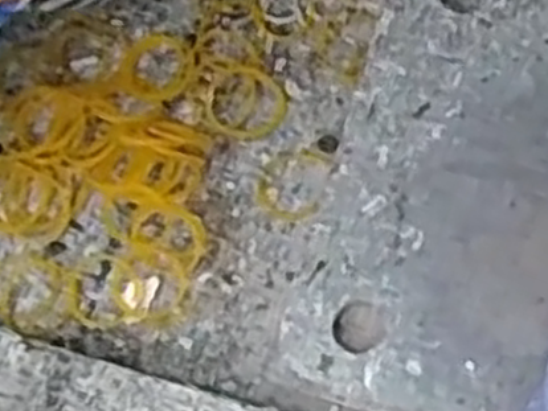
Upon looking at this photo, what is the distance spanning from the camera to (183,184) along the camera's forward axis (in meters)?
0.42

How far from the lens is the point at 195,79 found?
428mm

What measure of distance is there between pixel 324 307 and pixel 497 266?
0.222 feet

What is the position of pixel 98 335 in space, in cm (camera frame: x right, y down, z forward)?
(-6.8, 5.0, 41.4)

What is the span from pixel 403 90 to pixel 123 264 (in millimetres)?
129

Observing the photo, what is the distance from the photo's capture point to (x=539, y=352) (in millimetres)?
390

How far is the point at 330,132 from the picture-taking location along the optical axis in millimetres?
421

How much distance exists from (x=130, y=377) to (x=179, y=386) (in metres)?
0.02

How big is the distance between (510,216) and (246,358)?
116mm

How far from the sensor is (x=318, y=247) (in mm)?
407

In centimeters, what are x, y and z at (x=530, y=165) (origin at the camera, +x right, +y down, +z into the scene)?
(9.9, -1.5, 40.3)

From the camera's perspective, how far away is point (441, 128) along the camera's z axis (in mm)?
408

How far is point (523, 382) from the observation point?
38.9 cm

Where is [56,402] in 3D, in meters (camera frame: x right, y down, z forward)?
(-0.081, 0.074, 0.399)

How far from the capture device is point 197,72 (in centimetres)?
42.8

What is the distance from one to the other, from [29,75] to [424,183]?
0.17 m

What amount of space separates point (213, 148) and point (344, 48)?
0.07m

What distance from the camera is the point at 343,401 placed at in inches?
15.58
